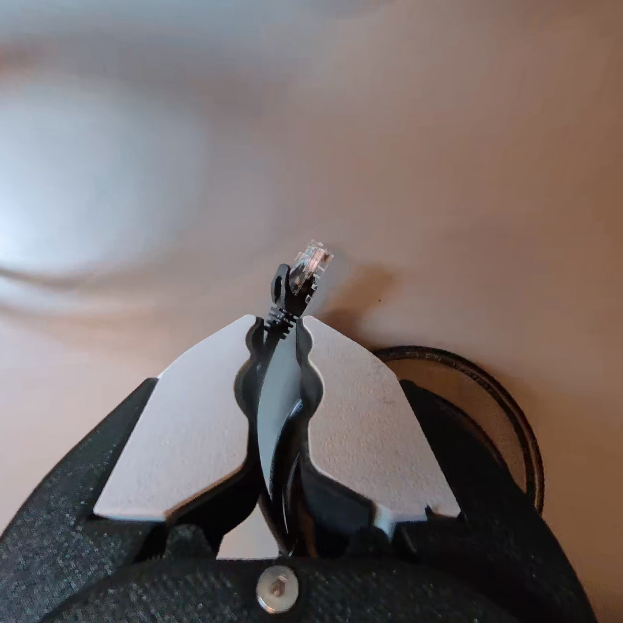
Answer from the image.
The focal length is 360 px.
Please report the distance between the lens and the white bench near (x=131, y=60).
6.3 inches
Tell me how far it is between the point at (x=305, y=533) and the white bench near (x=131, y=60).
8.7 inches
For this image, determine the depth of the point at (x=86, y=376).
5.8 inches
